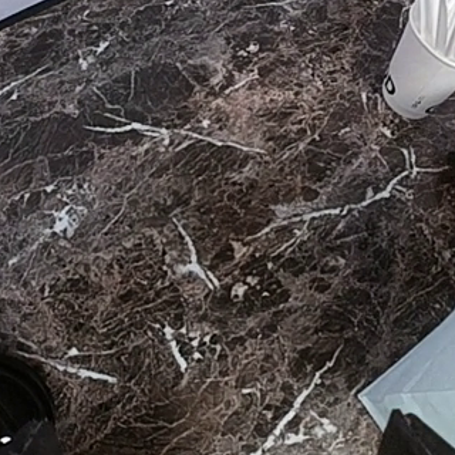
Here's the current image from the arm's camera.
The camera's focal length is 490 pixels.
Input: To centre the cup, which direction would be productive to pan, left or right?
Output: Right.
Input: From the camera's view, which way should the gripper move to reach the cup: left or right?
Output: Right.
